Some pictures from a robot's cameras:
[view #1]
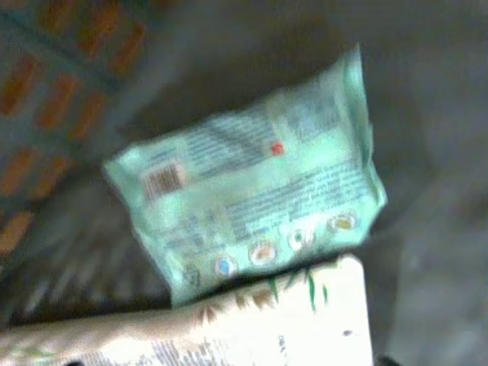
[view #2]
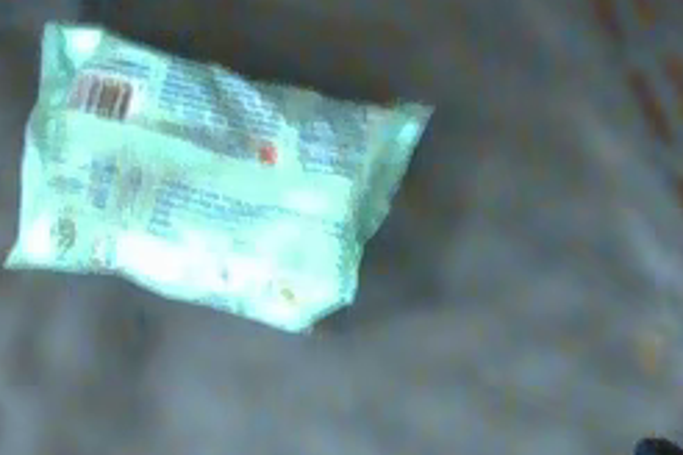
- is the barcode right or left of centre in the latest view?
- Left
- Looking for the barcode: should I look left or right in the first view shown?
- Left
